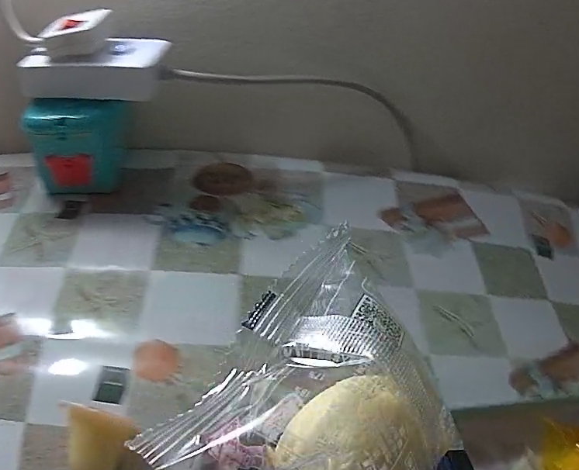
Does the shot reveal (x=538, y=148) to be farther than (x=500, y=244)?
Yes

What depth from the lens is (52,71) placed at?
319 mm

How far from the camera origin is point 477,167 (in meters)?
0.475

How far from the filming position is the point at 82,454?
0.214 meters

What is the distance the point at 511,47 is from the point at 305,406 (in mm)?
404

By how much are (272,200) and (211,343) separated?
15.2cm

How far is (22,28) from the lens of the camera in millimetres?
344

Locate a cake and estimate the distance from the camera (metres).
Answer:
(360,466), 0.097 metres

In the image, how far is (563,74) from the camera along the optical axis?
0.396 metres

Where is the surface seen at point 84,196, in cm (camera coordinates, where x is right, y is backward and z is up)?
(-18.0, -39.4, 4.1)

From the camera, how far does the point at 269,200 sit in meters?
0.412

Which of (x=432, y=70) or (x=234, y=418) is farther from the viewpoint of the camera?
(x=432, y=70)

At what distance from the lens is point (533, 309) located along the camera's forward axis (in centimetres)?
36.4

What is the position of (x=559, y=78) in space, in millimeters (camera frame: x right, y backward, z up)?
(254, -399, 168)

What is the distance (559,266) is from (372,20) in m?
0.286

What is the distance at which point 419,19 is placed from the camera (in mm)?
370

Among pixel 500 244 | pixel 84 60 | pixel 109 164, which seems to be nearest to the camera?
pixel 84 60

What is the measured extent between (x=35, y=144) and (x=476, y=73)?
1.253 ft
